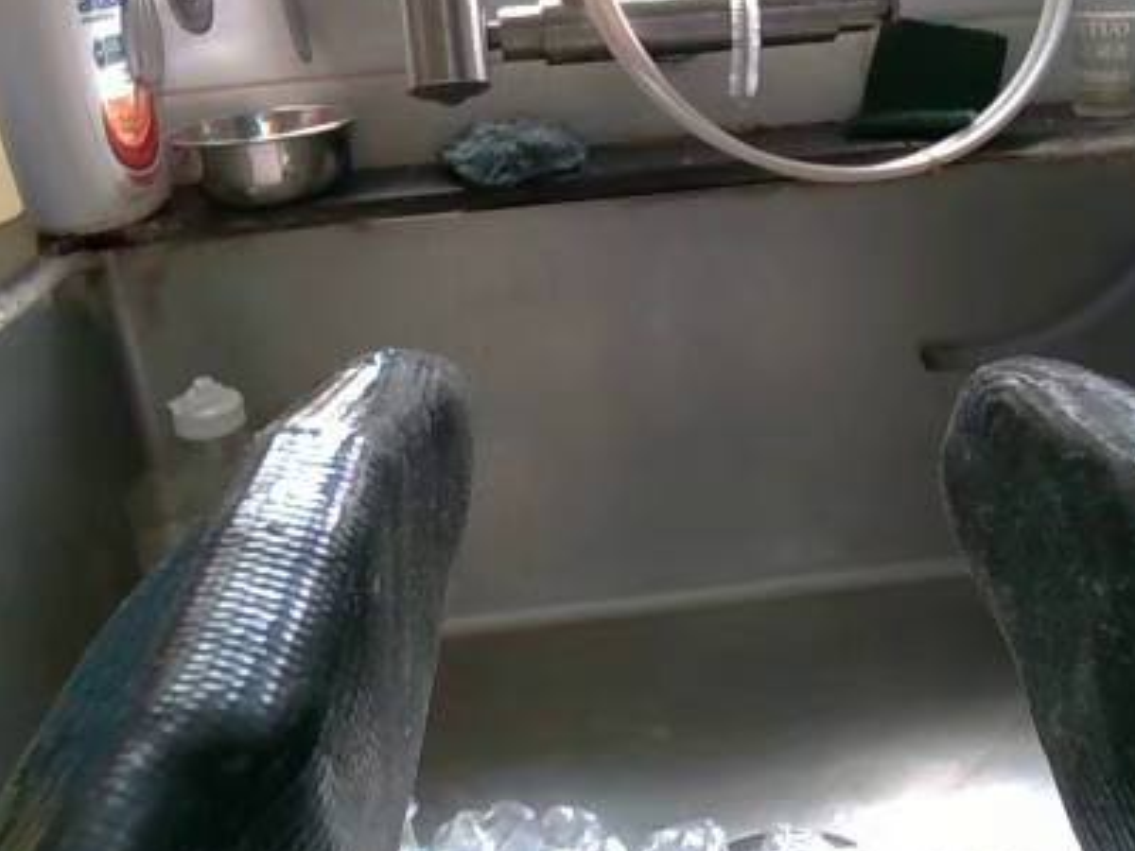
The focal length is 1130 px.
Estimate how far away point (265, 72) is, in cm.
55.1
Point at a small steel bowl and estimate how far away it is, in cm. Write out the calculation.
Pixel: (273, 157)
Opposite edges: (202, 169), (347, 145)
Span in pixels = √((347 − 202)² + (169 − 145)²) = 147 px
Physical span ≈ 6.6 cm
Distance = focal length × physical span / span in pixels = 1130 × 6.6 / 147 = 50.7 cm
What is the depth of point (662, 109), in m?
0.50
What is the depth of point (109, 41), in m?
0.50
